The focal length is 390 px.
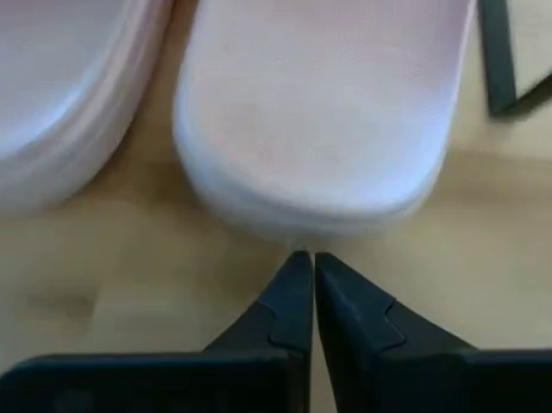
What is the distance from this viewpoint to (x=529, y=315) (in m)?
0.123

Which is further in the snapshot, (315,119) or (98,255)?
(98,255)

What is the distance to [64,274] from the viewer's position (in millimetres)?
119

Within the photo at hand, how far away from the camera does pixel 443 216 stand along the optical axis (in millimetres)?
129

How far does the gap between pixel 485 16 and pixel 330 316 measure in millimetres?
137

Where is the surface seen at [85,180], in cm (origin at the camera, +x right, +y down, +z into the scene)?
(-5.7, -0.8, 11.9)

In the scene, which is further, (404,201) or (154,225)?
(154,225)

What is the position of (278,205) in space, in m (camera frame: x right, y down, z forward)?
(0.001, 0.000, 0.093)

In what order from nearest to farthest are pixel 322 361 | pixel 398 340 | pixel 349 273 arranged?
pixel 398 340 < pixel 349 273 < pixel 322 361

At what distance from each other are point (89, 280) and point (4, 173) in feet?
0.127

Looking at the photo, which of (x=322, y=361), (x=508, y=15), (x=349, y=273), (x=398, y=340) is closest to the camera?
(x=398, y=340)

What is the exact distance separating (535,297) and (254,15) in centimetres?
12.2

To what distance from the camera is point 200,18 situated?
103 mm

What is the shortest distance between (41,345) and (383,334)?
0.328 ft

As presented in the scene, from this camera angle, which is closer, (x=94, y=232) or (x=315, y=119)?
(x=315, y=119)

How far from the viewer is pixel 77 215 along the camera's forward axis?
123 mm

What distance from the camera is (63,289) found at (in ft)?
0.385

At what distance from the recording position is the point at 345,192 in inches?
3.65

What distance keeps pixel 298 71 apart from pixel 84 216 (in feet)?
0.259

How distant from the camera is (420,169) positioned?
0.095 metres

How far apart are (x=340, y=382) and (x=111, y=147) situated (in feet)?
0.298

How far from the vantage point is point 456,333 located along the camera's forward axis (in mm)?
120

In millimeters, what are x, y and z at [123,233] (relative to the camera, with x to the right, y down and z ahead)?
(-47, 8, 122)
